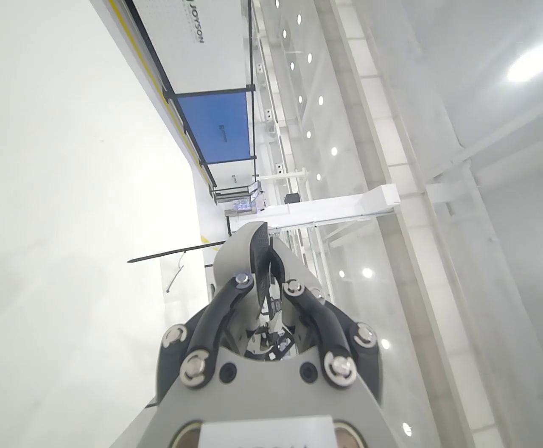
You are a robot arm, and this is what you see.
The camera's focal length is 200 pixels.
The z-distance from the camera to the spot at pixel (272, 203) is 5.1 metres.
The camera sees the spot at pixel (377, 273) at a depth of 3.5 metres.
In this image, the depth of the spot at pixel (74, 268) is roughly 0.2 metres.
In camera coordinates, the spot at pixel (472, 340) has a depth of 2.3 metres.
Relative to the camera, the spot at pixel (475, 338) sits at a depth of 2.3 metres.
